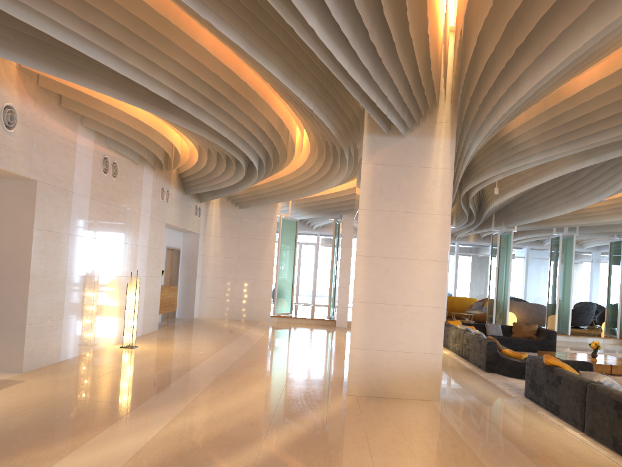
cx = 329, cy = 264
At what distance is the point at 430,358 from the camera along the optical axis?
7.23 meters

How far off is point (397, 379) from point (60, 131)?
5951mm

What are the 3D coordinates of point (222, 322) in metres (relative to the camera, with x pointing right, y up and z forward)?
(-3.16, -1.71, 15.90)

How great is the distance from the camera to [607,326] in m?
17.9

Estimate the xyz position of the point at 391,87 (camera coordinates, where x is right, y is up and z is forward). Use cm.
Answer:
(70, 200, 608)

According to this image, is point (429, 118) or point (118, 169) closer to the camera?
point (429, 118)

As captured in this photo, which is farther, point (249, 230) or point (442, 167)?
point (249, 230)

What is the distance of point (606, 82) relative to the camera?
6019 millimetres

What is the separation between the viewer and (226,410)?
19.8 feet

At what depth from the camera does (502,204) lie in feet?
47.7

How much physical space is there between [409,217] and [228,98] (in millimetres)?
2823

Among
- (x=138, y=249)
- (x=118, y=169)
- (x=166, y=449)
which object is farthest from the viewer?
(x=138, y=249)

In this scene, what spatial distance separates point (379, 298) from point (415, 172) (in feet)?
5.81

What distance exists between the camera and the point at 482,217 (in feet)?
52.7

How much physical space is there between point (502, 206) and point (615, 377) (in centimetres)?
575

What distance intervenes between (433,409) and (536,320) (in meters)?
14.2

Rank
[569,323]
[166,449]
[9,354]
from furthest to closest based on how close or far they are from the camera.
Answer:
[569,323] > [9,354] > [166,449]

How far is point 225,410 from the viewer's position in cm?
604

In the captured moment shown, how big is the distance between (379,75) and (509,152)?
12.4 feet

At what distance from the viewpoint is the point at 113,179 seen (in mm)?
9794

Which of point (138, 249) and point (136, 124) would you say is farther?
point (138, 249)

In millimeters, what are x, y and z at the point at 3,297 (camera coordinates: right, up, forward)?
(-4390, -444, 7246)

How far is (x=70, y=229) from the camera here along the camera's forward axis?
8.29 meters
